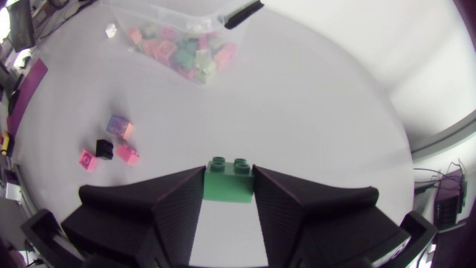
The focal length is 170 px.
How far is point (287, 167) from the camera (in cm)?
28.7
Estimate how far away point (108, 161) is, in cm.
25.1
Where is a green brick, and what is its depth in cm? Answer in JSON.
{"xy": [228, 182], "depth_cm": 9.5}
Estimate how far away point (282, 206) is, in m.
0.055
